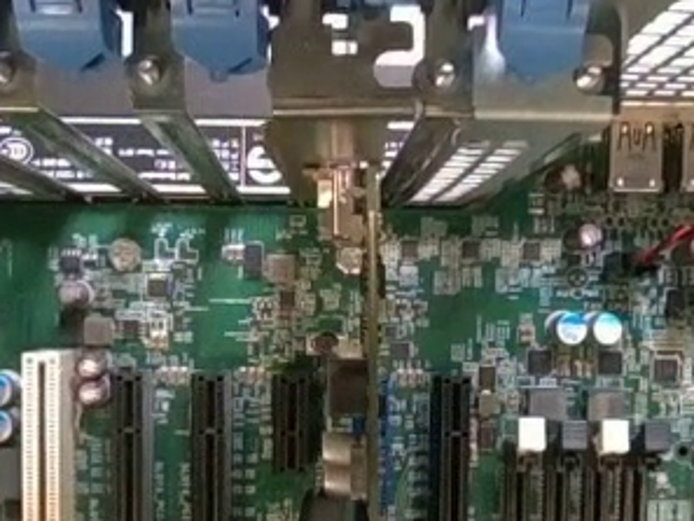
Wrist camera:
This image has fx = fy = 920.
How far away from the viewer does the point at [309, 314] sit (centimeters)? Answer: 23.8 centimeters
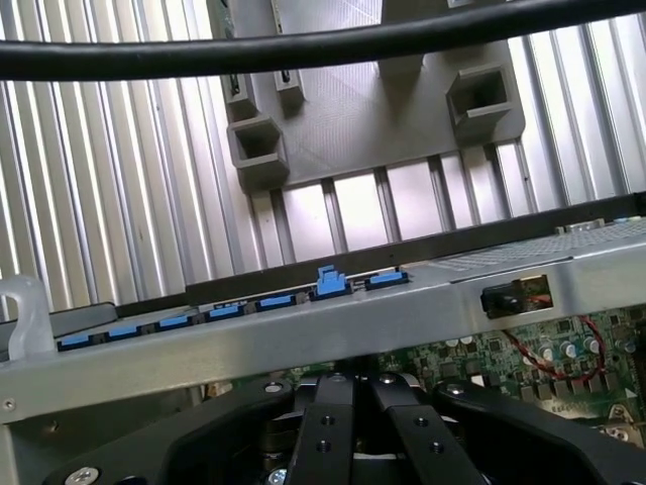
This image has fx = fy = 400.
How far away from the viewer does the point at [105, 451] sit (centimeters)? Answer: 7.9 centimeters
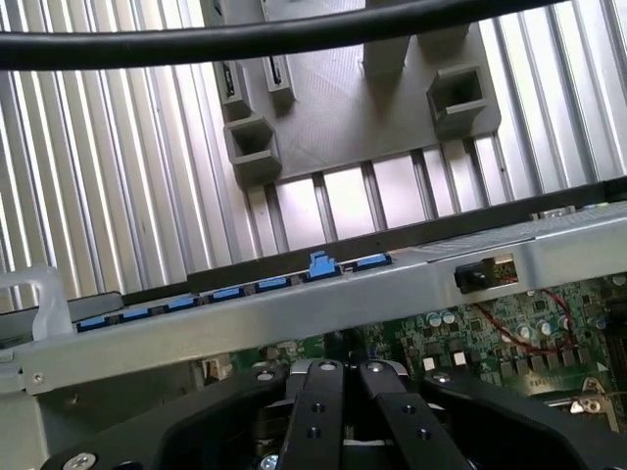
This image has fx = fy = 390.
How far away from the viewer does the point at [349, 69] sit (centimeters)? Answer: 29.9 centimeters
